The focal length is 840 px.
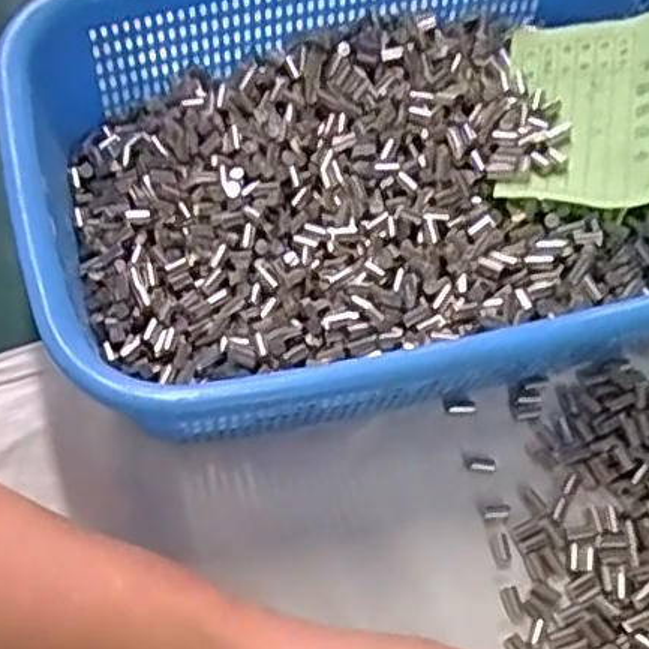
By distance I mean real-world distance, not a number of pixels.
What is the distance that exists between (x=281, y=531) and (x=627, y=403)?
0.494 ft

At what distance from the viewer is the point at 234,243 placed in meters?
0.358

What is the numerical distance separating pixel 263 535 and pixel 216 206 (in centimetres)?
14.0

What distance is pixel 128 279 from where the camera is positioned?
33.9 cm

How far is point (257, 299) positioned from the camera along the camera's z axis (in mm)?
348

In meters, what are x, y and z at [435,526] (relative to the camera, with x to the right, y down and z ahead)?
(0.043, 0.080, 0.328)

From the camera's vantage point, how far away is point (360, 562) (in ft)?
1.041

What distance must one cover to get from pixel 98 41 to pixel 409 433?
0.695 ft

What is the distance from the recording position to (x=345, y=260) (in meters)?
0.363

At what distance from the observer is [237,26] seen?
400 millimetres

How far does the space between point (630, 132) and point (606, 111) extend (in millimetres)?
16

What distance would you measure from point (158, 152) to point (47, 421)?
12.4 centimetres

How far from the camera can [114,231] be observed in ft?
1.155

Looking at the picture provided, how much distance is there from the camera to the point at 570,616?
311 mm

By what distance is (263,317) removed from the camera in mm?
342

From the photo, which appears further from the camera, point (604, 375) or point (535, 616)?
point (604, 375)

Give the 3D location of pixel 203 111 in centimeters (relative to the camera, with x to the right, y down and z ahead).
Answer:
(-5.4, -8.9, 38.5)

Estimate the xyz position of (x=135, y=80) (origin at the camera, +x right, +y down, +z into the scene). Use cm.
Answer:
(-8.7, -10.7, 40.0)

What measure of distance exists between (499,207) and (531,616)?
166 mm
